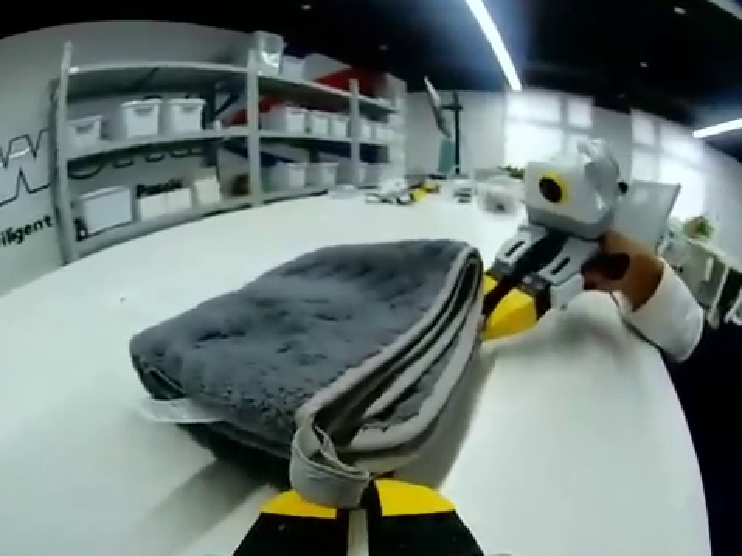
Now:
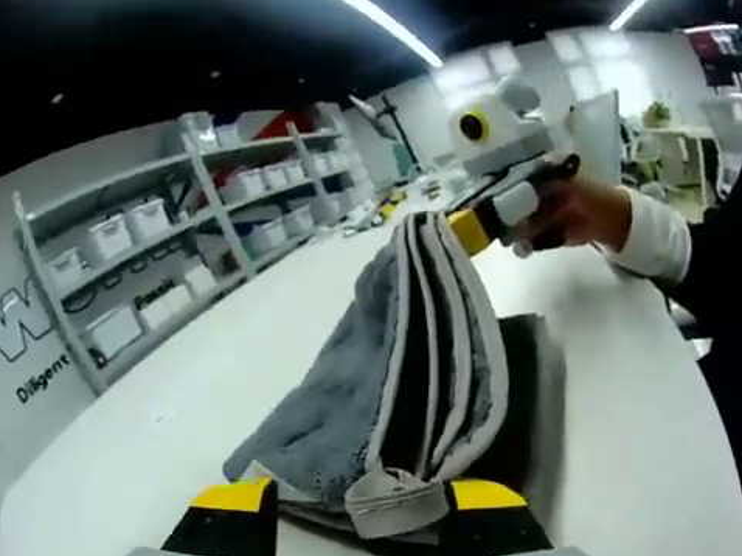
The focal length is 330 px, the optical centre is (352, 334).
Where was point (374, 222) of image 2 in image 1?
[401, 200]
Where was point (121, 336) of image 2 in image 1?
[111, 216]
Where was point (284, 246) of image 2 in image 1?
[300, 190]
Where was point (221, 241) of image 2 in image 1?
[242, 162]
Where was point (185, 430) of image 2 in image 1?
[144, 319]
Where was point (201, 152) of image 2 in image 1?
[259, 73]
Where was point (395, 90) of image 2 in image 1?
[465, 93]
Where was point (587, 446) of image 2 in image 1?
[580, 479]
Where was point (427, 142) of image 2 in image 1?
[477, 151]
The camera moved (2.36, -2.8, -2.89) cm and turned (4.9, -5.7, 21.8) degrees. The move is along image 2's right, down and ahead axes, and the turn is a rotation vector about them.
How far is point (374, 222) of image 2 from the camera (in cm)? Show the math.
Match in image 1: (401, 200)
Lens distortion: too large to triangulate
Estimated depth ≈ 116.0 cm
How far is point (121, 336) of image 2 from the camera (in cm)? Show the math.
Match in image 1: (111, 216)
Lens distortion: too large to triangulate
Estimated depth ≈ 190.2 cm
